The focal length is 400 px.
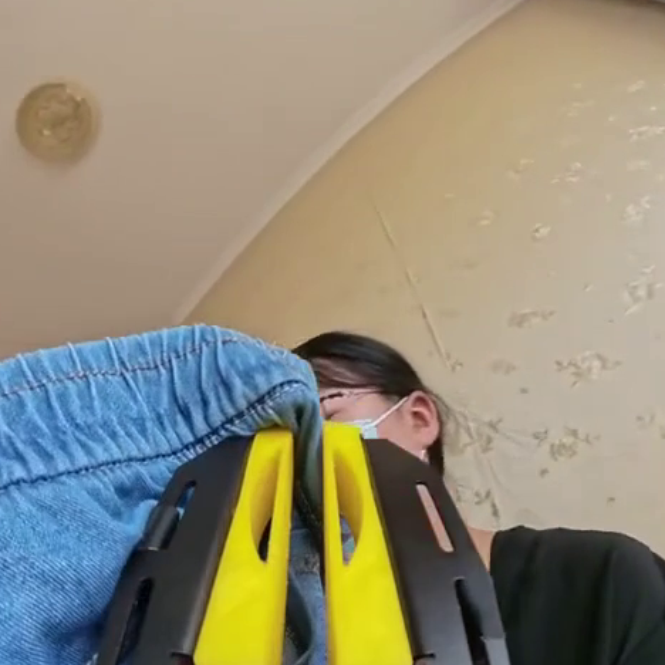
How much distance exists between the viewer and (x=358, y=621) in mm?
59

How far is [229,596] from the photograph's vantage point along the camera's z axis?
0.063 meters

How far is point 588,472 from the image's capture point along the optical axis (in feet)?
2.152

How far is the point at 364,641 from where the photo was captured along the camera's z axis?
55 millimetres

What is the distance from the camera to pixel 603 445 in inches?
25.96

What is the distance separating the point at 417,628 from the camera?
5.8 cm

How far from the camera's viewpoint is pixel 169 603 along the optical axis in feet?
0.193

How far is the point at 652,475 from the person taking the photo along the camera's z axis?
0.567 m
